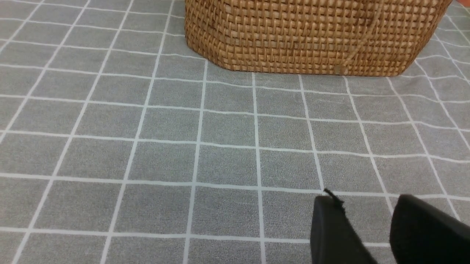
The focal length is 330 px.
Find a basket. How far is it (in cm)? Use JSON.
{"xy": [312, 36], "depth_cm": 30.3}
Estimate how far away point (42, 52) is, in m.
0.310
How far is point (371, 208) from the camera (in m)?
0.234
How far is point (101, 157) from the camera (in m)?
0.237
